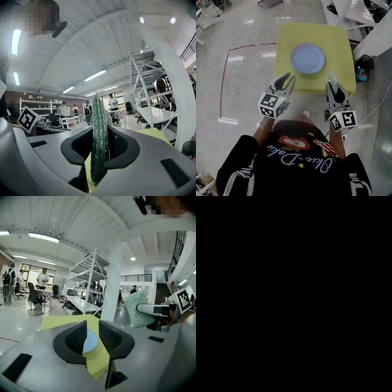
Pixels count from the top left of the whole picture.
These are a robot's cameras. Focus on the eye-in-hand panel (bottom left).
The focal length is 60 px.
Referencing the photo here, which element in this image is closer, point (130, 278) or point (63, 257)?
point (63, 257)

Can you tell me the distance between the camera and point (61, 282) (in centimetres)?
459.7

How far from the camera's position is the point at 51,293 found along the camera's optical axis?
5.702 feet

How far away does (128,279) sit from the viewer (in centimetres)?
672.7

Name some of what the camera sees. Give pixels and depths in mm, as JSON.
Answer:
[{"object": "scrubber", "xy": [139, 309], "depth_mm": 166}, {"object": "plate", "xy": [90, 341], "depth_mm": 313}]

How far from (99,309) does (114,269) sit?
1011mm

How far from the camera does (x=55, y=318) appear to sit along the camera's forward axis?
49.3cm

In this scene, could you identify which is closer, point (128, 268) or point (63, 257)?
point (63, 257)

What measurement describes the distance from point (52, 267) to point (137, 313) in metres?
6.132

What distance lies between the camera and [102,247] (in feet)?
6.610

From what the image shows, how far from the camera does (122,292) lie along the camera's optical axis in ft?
26.082

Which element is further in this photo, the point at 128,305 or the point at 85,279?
the point at 85,279

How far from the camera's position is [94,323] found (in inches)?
24.03

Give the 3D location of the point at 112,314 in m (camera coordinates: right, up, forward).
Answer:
(0.345, -0.474, 1.294)

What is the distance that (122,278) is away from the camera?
7.265 meters

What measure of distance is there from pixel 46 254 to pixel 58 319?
427.7cm

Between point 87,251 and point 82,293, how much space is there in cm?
498.6

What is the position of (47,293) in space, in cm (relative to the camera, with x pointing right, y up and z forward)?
(-181.1, 2.9, 163.2)
